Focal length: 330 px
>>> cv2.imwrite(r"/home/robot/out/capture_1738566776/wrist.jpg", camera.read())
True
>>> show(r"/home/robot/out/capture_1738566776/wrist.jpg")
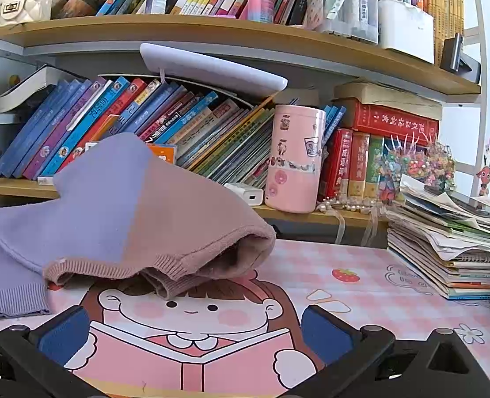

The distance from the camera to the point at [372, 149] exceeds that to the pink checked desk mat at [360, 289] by 22.9cm.
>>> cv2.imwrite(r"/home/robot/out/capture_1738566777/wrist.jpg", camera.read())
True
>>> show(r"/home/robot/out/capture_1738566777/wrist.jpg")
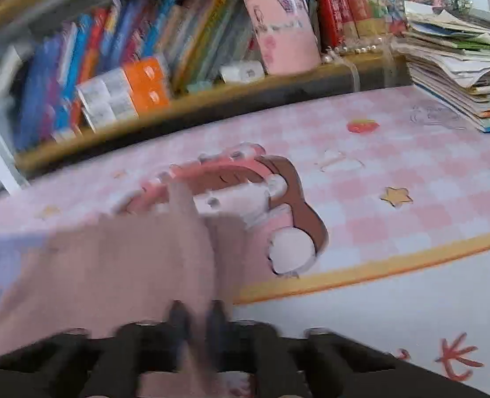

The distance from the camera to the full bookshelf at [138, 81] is 47.1cm.
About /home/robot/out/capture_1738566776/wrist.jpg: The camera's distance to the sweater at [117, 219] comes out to 31.6cm.
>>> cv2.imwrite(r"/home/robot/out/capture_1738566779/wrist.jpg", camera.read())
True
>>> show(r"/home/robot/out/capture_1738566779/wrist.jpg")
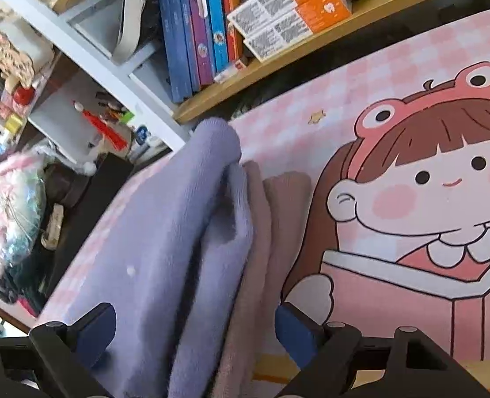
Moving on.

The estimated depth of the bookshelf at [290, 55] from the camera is 39.0cm.
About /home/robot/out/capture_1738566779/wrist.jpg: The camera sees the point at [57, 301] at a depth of 46.4cm.
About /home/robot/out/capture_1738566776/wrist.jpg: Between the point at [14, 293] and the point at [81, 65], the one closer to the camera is the point at [14, 293].
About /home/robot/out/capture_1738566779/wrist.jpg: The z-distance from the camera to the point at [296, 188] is 24.0cm.
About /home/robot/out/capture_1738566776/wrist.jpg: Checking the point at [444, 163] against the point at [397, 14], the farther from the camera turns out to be the point at [444, 163].
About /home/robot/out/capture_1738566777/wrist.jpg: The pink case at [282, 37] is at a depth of 41.9cm.
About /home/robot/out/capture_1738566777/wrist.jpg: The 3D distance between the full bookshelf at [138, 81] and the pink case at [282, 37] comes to 22.5cm.
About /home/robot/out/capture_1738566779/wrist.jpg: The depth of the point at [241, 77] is 44.7cm.
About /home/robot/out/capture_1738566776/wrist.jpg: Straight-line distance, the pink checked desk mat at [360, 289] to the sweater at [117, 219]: 28.4cm.
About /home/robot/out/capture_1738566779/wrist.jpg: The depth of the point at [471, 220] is 13.4cm.
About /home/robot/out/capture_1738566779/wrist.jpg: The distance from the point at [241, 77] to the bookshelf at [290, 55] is 8.5cm.
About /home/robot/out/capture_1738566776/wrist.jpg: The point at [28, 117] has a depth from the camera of 54.9cm.
